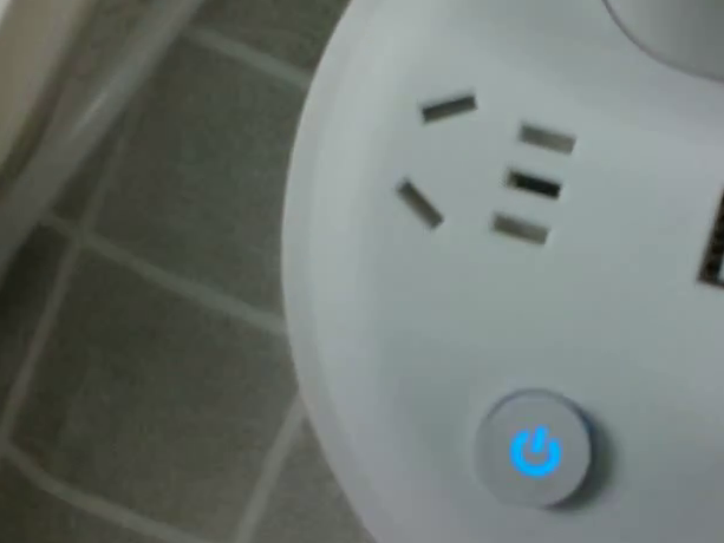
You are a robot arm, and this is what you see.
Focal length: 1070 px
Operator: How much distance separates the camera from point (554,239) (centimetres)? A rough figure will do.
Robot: 14 centimetres or so.
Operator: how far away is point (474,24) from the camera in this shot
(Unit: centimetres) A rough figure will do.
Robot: I'd estimate 15 centimetres.
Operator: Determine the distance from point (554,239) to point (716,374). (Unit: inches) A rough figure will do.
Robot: Roughly 1 inch.
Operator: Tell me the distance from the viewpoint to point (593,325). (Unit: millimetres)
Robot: Close to 141 millimetres.
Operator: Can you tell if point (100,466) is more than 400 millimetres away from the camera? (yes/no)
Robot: No.
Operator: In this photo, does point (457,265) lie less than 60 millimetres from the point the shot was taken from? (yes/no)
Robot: No.
